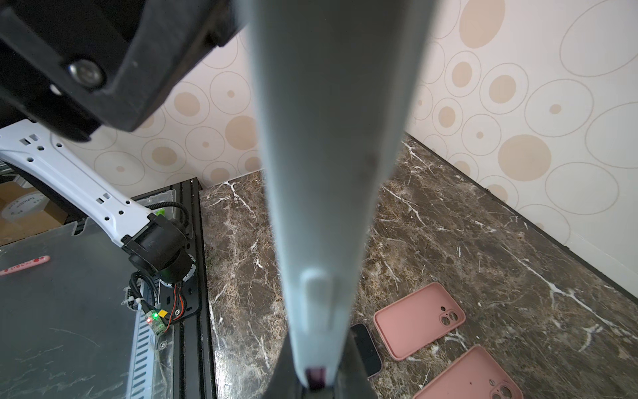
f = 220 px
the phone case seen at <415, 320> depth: 39.2 cm
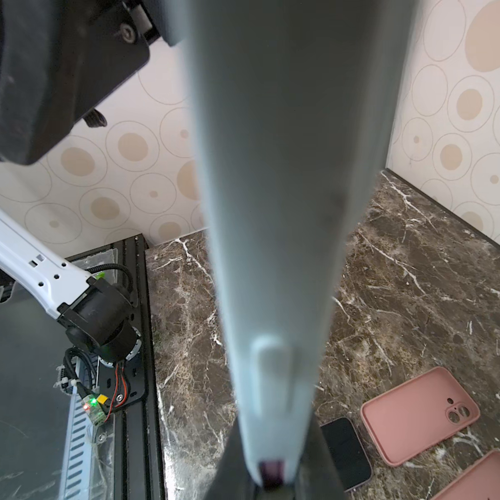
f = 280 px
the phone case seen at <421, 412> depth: 38.9 cm
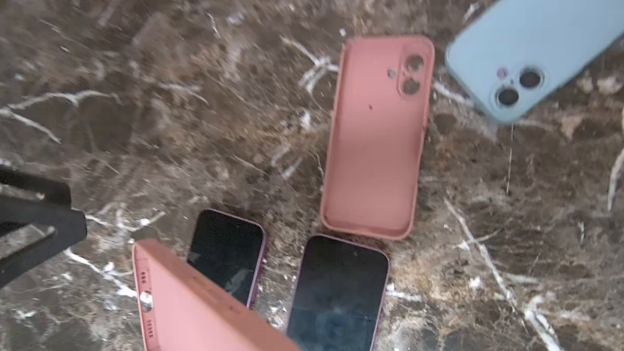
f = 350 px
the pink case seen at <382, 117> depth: 28.6 cm
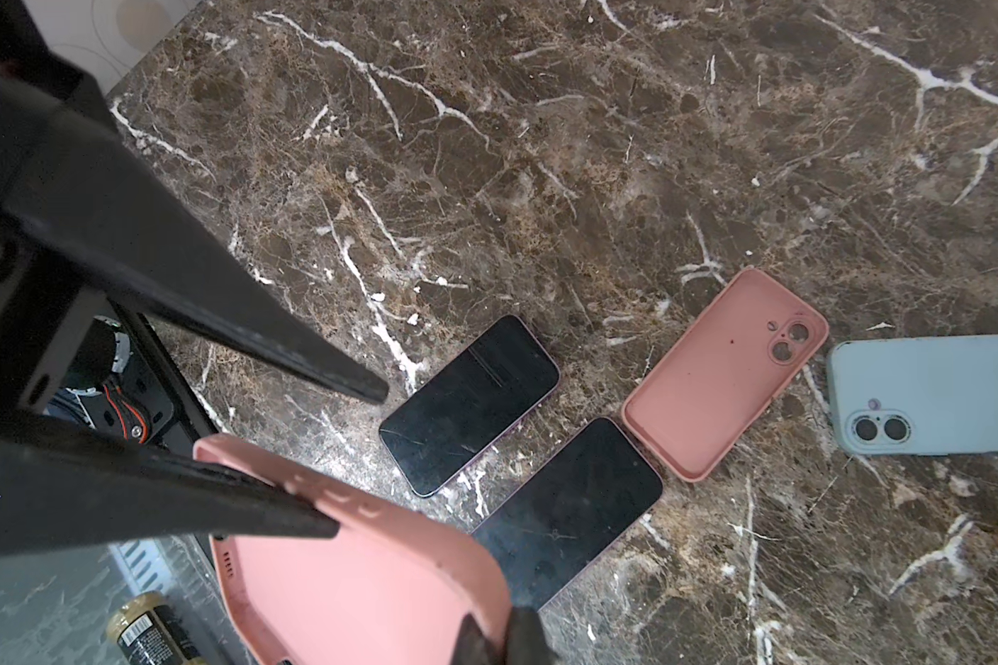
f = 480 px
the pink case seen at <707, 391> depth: 35.3 cm
